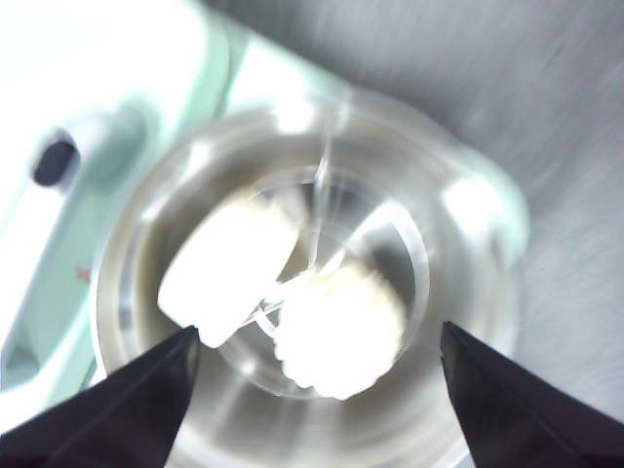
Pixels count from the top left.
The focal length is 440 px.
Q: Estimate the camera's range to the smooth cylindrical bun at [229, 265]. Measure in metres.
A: 0.170 m from the camera.
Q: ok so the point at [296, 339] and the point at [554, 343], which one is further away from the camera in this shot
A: It's the point at [554, 343].
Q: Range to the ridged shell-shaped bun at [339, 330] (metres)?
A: 0.178 m.
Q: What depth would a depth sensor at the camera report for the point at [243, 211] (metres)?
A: Around 0.183 m.
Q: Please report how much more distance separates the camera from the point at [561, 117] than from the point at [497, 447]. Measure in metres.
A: Looks like 0.192 m.
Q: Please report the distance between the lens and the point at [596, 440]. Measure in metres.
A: Maybe 0.068 m.
